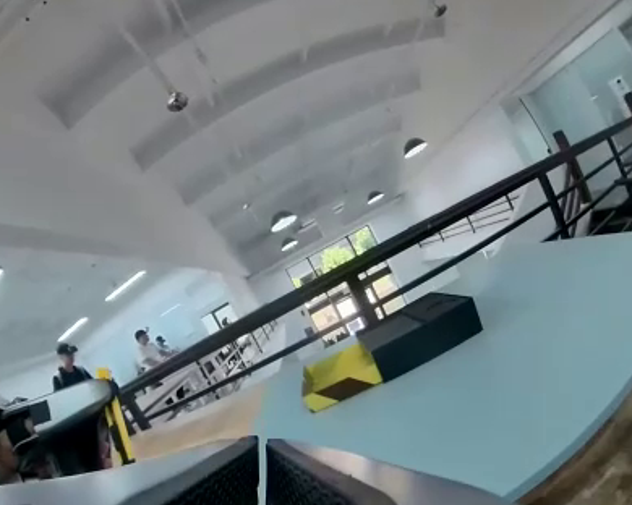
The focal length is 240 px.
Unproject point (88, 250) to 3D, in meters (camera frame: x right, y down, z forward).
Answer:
(-1.904, -0.140, 1.578)

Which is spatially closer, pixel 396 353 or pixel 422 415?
pixel 422 415

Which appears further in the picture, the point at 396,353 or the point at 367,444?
the point at 396,353

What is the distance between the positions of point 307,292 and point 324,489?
99.4 centimetres

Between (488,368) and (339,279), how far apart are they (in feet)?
2.423

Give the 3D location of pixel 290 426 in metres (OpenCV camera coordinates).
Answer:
(-0.043, 0.380, 0.449)

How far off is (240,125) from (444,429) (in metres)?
4.497

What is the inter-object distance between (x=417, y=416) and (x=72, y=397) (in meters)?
0.454

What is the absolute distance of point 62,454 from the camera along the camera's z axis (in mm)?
93

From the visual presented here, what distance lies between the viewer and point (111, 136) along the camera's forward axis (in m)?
2.457

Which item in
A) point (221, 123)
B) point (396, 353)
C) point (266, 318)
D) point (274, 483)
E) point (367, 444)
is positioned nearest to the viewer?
point (274, 483)

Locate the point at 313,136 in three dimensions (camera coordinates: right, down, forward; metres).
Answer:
(0.005, -2.388, 5.107)

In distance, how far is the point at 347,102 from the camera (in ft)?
15.461

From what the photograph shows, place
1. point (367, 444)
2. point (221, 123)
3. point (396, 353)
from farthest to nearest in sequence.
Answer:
point (221, 123)
point (396, 353)
point (367, 444)

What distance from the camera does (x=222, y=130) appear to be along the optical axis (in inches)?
146.62

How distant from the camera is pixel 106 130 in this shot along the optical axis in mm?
2318

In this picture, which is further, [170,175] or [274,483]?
[170,175]

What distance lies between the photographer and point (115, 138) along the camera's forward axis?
100.00 inches

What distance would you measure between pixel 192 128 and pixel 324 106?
2.412 m

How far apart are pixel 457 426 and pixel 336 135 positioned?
19.243 ft

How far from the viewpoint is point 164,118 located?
9.548ft

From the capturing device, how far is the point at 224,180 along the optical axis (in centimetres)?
473.7

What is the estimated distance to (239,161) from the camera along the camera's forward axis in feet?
14.956
